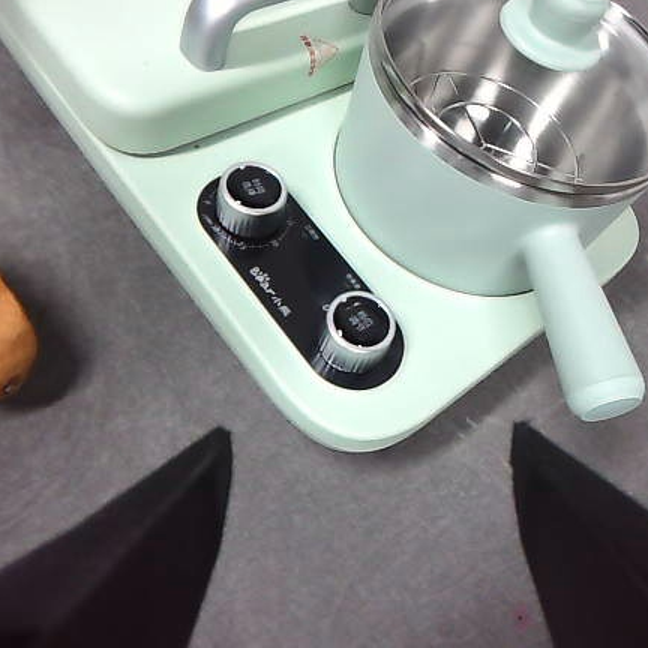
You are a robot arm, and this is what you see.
- In this image, how far are the gripper's fingertips from the smooth matt mint knob seen at (554, 21) in cm? A rough figure will do. Leave out the unit.
= 23
- how far in front of the tool tip is the lid seen at (513, 116), along the approach
[cm] A rough figure will do. Leave out the unit.
= 28
- Looking at the image, how far left or right of the fingertips is the lid seen at (513, 116) in cm? A rough figure will do. Leave out the unit. Positive means right.
= +8
- The lid seen at (513, 116): does the gripper go up or down in its camera picture to point straight at it?
= up
